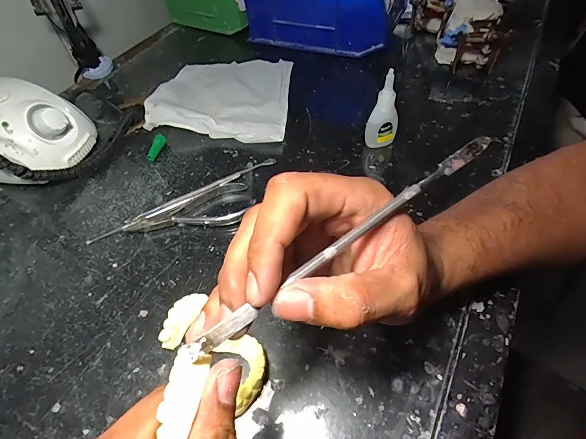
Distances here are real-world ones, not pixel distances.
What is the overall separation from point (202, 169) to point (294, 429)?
0.27m

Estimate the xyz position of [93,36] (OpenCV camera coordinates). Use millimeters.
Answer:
(-323, -297, 544)

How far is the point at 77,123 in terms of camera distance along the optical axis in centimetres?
38.9

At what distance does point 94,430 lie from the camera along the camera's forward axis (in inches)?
9.15

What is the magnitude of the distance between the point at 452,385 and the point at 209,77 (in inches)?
18.49

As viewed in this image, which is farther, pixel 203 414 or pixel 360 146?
pixel 360 146

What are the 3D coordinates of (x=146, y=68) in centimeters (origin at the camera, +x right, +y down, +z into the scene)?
(-23.2, -23.8, 53.1)

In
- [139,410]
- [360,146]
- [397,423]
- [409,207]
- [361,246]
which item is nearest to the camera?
[139,410]

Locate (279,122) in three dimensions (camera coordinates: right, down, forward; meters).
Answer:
(-0.016, -0.119, 0.413)

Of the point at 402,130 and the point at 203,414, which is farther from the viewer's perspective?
the point at 402,130

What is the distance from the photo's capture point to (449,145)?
374 millimetres

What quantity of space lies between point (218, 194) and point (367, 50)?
31.0 centimetres

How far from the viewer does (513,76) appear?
0.45 metres

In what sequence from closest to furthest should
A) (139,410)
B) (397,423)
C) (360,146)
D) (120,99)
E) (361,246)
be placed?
(139,410) < (361,246) < (397,423) < (360,146) < (120,99)

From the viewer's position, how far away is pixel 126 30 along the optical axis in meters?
0.59

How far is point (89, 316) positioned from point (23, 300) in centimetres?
6.8

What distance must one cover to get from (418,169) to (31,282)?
39.3 centimetres

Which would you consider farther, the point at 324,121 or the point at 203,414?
the point at 324,121

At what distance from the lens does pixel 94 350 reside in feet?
0.88

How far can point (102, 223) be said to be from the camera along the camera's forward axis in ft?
1.14

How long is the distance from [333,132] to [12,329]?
0.37 meters

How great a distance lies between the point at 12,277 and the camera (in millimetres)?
313

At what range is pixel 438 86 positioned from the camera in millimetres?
453
